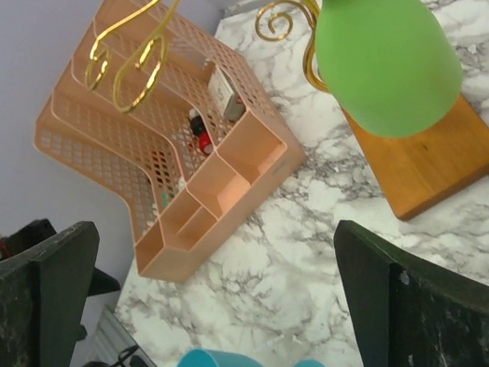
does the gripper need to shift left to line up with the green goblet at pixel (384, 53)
no
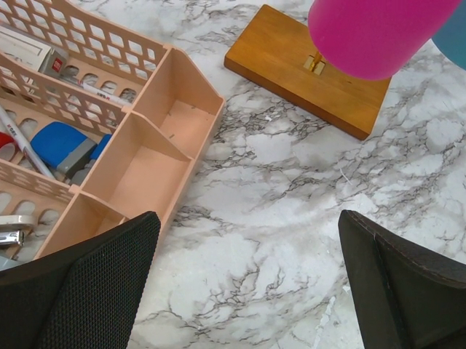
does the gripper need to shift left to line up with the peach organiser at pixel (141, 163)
yes
